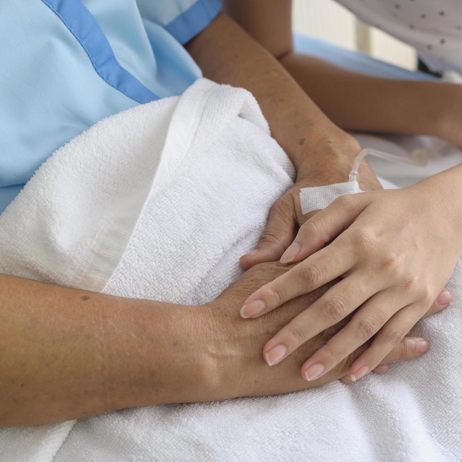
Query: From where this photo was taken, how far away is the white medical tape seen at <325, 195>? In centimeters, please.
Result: 65.1
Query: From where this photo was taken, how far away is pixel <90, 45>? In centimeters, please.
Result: 64.2
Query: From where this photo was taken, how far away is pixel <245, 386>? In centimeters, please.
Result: 56.2
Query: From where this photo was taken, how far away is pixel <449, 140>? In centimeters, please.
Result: 83.8
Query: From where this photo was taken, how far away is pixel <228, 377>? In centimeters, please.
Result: 55.6
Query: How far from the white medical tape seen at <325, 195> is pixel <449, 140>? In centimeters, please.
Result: 23.0
